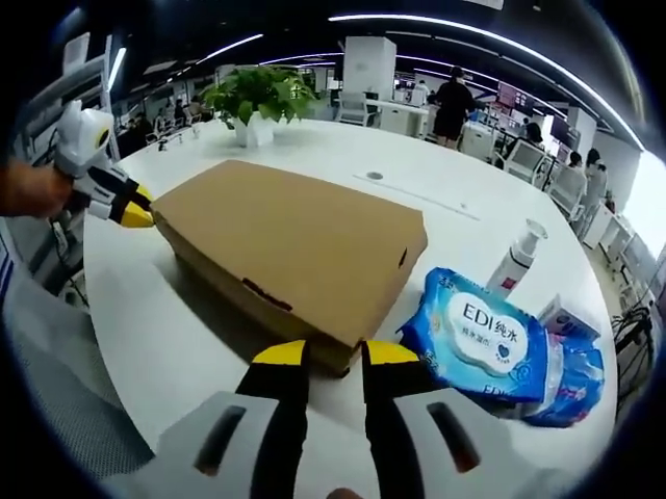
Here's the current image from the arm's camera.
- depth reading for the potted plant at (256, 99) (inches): 20.5
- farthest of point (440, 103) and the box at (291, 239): point (440, 103)
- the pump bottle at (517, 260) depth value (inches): 6.6
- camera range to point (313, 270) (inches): 5.4
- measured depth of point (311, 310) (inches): 4.6
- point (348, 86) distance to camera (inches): 170.8
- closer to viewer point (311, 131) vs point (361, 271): point (361, 271)
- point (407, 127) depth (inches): 103.3
